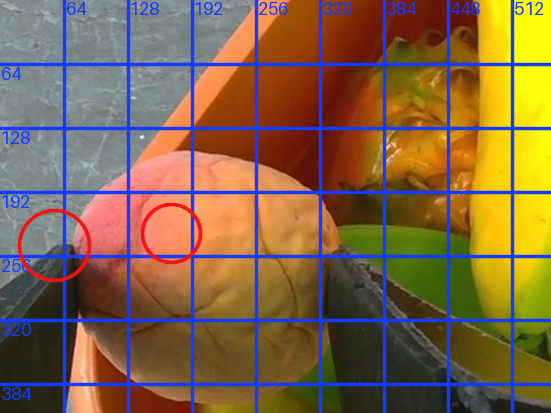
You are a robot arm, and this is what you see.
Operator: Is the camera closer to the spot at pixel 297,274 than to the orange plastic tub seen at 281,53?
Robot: Yes
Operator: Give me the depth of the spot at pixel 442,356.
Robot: Approx. 8.6 centimeters
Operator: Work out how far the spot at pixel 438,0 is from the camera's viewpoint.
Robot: Approx. 25.3 centimeters
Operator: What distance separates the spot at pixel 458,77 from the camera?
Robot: Approx. 21.8 centimeters
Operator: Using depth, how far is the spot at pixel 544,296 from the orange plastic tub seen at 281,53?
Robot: Approx. 10.0 centimeters
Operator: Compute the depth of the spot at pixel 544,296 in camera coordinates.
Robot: Approx. 16.0 centimeters
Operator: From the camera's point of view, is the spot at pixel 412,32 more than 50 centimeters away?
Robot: No
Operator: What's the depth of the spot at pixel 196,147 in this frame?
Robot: Approx. 18.6 centimeters
